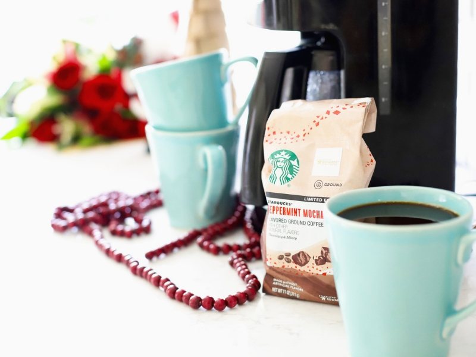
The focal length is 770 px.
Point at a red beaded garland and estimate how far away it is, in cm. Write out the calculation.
Location: (140, 224)
Edge pixels: (58, 207), (260, 284)
Apparent span = sqrt((260 - 58)**2 + (284 - 207)**2) = 216 px
Real span ~ 25.2 cm
Distance = focal length * real span / apparent span = 770 * 25.2 / 216 = 89.8 cm
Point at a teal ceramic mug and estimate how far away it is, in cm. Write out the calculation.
Location: (188, 93)
Edge pixels: (139, 97), (250, 93)
Apparent span = sqrt((250 - 139)**2 + (97 - 93)**2) = 111 px
Real span ~ 12.4 cm
Distance = focal length * real span / apparent span = 770 * 12.4 / 111 = 86.0 cm
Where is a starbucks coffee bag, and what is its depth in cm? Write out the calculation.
Location: (307, 185)
Edge pixels: (288, 296), (329, 101)
Apparent span = sqrt((329 - 288)**2 + (296 - 101)**2) = 199 px
Real span ~ 18.1 cm
Distance = focal length * real span / apparent span = 770 * 18.1 / 199 = 70.0 cm
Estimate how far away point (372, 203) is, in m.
0.65
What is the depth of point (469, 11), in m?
0.86
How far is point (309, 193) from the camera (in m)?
0.70
